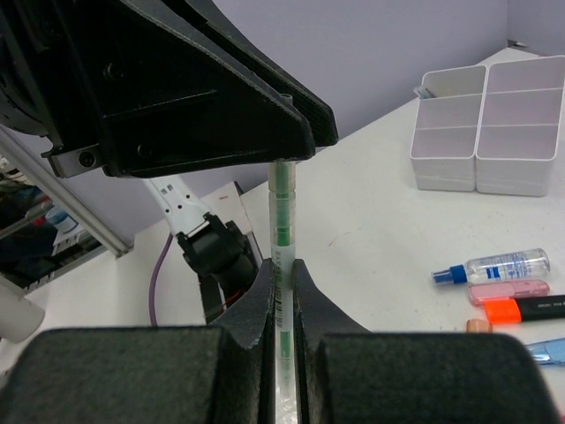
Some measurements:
Of the orange highlighter at (521, 306) and the thin pen at (282, 202), the one farther from the camera is the orange highlighter.
The 3D distance between the point at (59, 144) and the thin pen at (282, 202) comes to 8.5 cm.
Comparing the point at (521, 85) and the point at (46, 174), the smaller distance from the camera belongs to the point at (521, 85).
Measured from the camera, the farther of the point at (449, 146) and the point at (442, 403) is the point at (449, 146).
Of the two, the point at (473, 193) and the point at (59, 144), the one nearest the camera is the point at (59, 144).
Straight-line distance, the point at (473, 193) to the orange highlighter at (521, 306): 21.0 cm.
